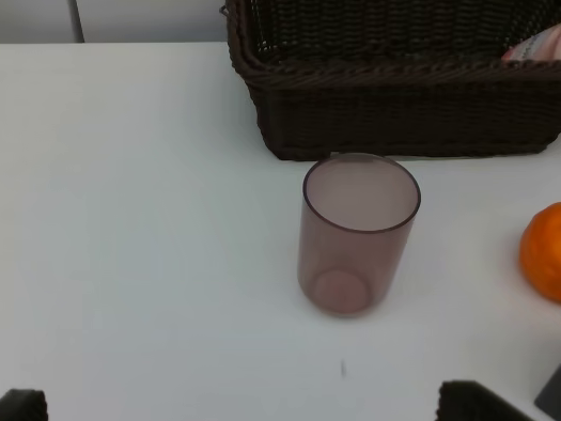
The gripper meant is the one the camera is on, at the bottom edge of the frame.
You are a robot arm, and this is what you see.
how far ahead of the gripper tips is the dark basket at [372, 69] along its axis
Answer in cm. I'd say 36.7 centimetres.
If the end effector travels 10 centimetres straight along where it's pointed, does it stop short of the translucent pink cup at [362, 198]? Yes
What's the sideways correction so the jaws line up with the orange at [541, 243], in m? Roughly 0.208 metres right.
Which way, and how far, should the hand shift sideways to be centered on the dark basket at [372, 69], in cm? Roughly 10.2 centimetres right.
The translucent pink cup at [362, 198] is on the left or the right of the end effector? I'm going with right.
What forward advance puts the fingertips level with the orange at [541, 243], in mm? About 297 millimetres along the axis.
